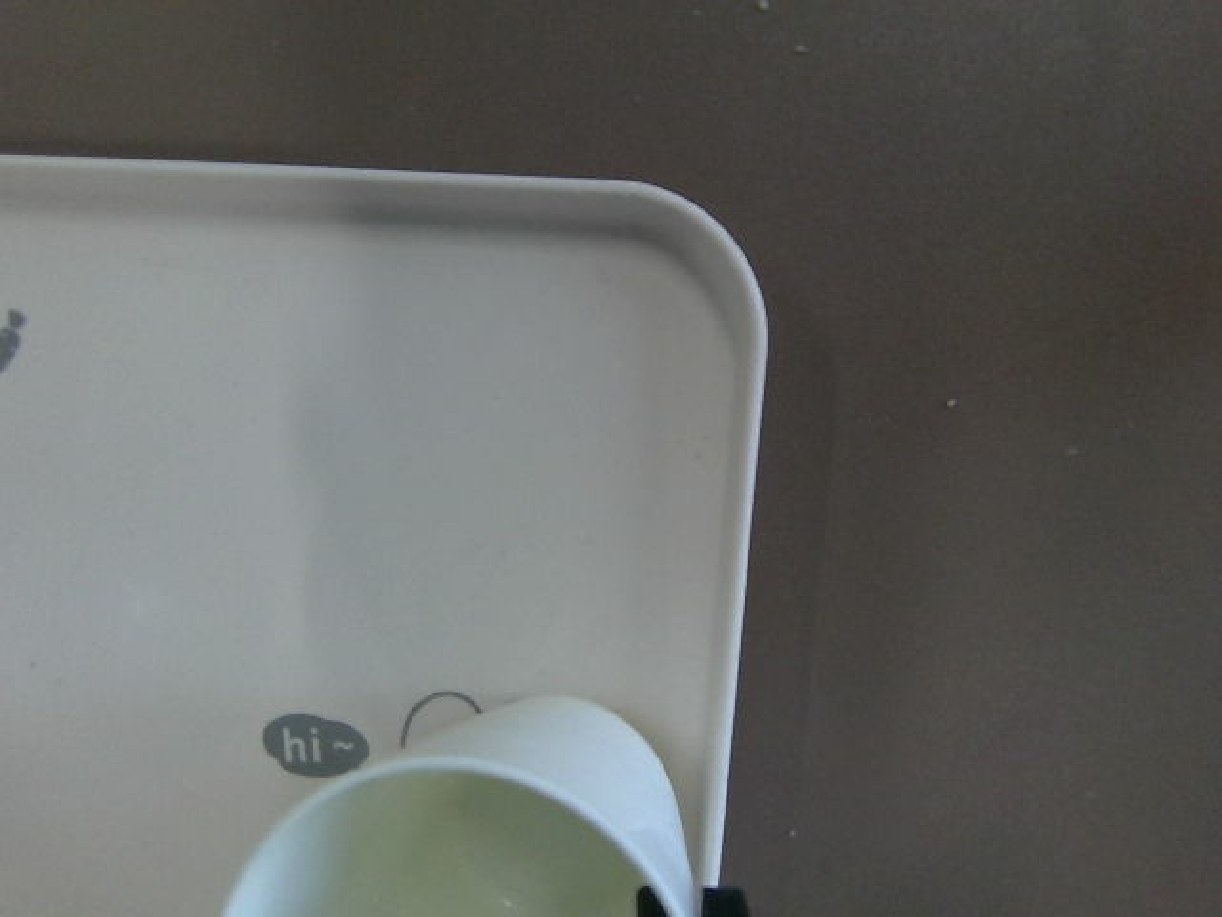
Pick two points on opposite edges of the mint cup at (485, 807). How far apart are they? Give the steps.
Real size ~ 8.1 cm
Opposite edges: (298, 807), (676, 807)
Size in the image = 676 - 298 = 378 px
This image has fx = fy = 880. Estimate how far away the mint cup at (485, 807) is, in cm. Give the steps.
Distance from the camera = focal length * real size / size in the image = 880 * 8.1 / 378 = 18.9 cm
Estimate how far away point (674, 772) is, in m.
0.209
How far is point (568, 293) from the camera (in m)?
0.206
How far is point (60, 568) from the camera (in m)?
0.234
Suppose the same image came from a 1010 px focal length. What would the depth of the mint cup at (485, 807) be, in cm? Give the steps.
Distance from the camera = focal length * real size / size in the image = 1010 * 8.1 / 378 = 21.6 cm
